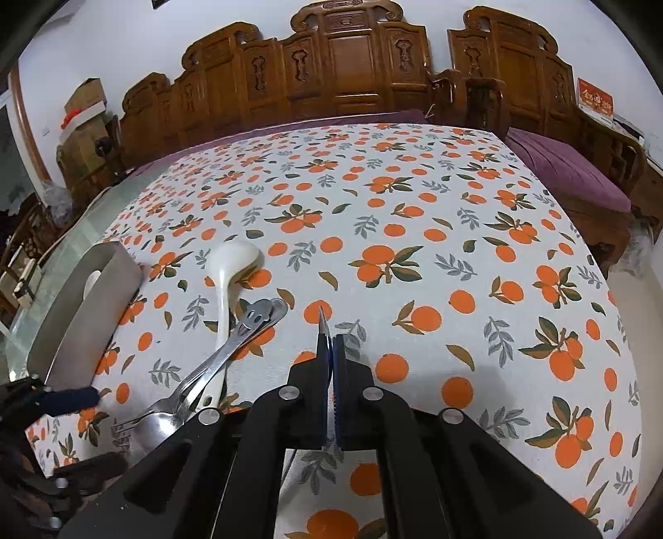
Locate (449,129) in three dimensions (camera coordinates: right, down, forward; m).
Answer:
(0.256, -0.322, 0.435)

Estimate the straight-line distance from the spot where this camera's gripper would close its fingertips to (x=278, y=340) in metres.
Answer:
0.060

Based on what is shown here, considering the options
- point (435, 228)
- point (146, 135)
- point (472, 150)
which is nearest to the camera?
point (435, 228)

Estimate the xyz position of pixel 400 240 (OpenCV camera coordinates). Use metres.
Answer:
(0.064, -0.036, 0.225)

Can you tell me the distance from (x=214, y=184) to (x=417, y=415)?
1.477ft

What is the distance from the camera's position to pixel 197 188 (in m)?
0.401

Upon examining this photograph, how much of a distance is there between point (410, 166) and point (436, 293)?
8.74 inches

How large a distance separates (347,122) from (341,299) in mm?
947

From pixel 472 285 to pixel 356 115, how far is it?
42.05 inches

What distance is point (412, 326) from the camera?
0.167 meters

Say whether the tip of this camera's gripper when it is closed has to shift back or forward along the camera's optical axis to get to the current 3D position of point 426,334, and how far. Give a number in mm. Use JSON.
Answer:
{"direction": "forward", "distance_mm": 32}

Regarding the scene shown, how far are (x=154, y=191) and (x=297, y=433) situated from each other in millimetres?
623

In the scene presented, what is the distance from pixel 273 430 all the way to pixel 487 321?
6.36 inches

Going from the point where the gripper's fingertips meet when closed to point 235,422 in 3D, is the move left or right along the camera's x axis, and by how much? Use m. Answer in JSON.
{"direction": "left", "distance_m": 0.031}

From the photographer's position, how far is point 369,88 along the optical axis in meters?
0.888

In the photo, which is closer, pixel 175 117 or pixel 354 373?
pixel 354 373

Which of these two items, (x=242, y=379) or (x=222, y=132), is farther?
(x=222, y=132)

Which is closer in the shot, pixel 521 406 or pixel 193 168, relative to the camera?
pixel 521 406

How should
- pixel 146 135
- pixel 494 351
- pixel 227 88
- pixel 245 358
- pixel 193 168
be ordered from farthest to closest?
pixel 146 135, pixel 227 88, pixel 193 168, pixel 245 358, pixel 494 351

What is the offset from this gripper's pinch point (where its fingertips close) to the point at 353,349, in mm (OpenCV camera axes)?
(14, 9, 34)

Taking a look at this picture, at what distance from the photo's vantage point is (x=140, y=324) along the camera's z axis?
0.673 feet

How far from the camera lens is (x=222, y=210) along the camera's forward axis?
32.0 cm

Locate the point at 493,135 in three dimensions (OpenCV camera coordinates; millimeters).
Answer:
(363, -321, 414)

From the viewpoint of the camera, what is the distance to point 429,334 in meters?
0.161

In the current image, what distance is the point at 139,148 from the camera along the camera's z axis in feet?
4.198

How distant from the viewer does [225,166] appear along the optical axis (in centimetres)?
44.6

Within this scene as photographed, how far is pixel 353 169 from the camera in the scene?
0.334 metres
